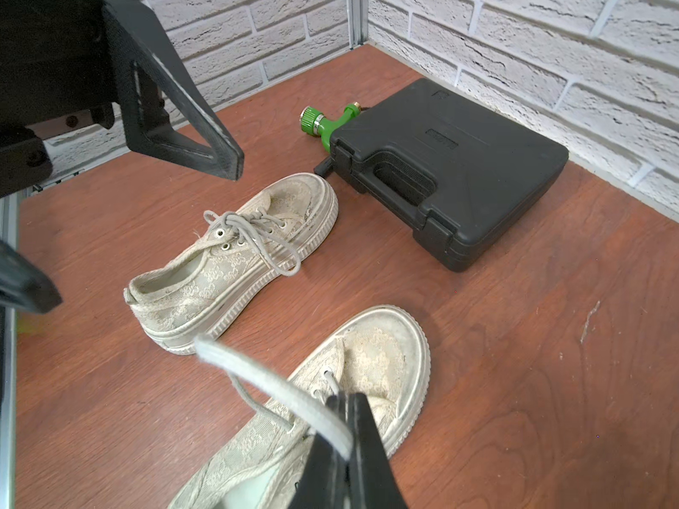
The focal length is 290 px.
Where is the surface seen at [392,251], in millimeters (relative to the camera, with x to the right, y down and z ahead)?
(62, -3, 337)

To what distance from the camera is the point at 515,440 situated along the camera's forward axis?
0.237 meters

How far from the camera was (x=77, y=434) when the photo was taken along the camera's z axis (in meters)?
0.280

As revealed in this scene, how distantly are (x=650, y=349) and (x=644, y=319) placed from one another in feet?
0.093

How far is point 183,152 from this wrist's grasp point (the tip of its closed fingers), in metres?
0.142

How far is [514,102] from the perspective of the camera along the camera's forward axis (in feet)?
1.484

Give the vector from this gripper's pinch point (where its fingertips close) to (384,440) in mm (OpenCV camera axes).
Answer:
(30, 78, 116)

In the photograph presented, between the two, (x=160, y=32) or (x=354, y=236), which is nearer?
(x=160, y=32)

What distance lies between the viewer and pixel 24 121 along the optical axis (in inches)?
5.41

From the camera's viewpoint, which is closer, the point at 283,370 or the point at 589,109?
the point at 283,370

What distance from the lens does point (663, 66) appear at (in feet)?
0.967

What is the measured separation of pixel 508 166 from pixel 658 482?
278mm

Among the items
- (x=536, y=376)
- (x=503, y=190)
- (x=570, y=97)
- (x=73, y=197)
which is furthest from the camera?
(x=73, y=197)

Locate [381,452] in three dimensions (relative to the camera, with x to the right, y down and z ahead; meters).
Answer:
(0.010, 0.044, 0.069)

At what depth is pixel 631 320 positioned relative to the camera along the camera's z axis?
274mm

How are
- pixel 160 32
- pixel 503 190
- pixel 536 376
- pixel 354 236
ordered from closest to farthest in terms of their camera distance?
pixel 160 32, pixel 536 376, pixel 503 190, pixel 354 236

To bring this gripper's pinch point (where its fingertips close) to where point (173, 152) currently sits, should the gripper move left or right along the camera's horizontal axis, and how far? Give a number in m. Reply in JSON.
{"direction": "left", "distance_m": 0.092}

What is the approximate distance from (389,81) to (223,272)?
46.6 centimetres

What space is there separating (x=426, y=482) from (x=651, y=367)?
0.745 ft

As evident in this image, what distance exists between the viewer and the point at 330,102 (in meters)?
0.526

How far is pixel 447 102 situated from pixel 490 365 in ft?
1.024

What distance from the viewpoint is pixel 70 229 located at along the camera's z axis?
1.398 feet

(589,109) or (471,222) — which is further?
(589,109)

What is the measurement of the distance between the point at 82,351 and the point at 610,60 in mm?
685

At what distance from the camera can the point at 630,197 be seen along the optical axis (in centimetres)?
34.3

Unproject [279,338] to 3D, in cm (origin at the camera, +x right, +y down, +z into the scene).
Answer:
(-6.2, 8.1, 30.1)

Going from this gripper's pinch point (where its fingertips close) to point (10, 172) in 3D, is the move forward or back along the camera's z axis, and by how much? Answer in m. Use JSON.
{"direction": "forward", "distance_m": 0.040}
